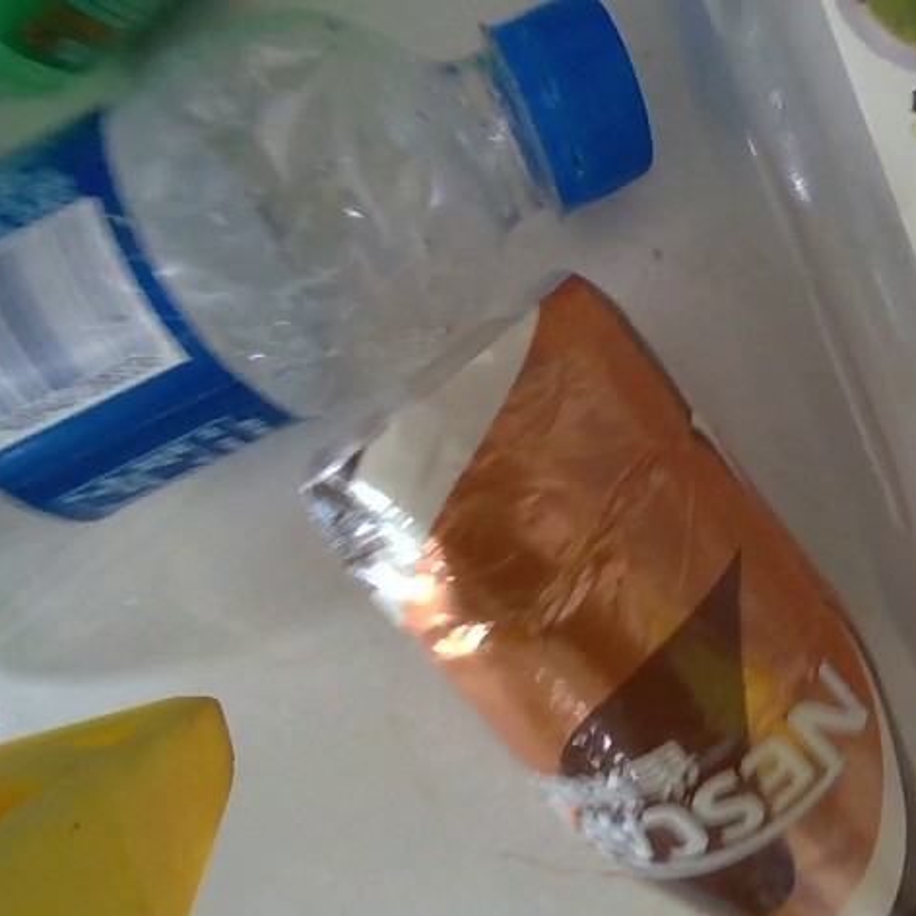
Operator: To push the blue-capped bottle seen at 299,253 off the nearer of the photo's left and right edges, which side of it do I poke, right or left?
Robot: Right.
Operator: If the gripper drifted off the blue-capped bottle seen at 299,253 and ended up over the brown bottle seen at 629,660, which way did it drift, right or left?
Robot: Right.
